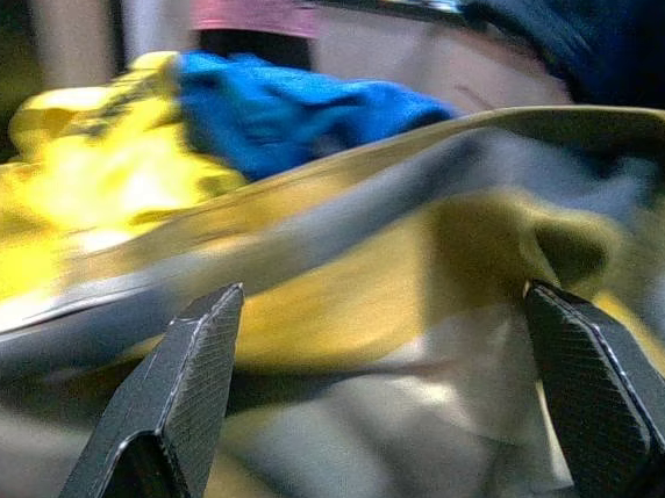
Input: Give me the depth of the plaid cloth seen at (390,310). Answer in a sentence.
Output: Its depth is about 0.124 m.
Input: Give me the depth of the spot at (365,327). Answer in a sentence.
Output: Its depth is about 0.123 m.
Input: Give me the depth of the spot at (262,127). Answer in a sentence.
Output: Its depth is about 0.321 m.
Input: Give me the depth of the spot at (592,385). Answer in a sentence.
Output: Its depth is about 0.078 m.
Input: Give me the depth of the spot at (128,215). Answer in a sentence.
Output: Its depth is about 0.290 m.
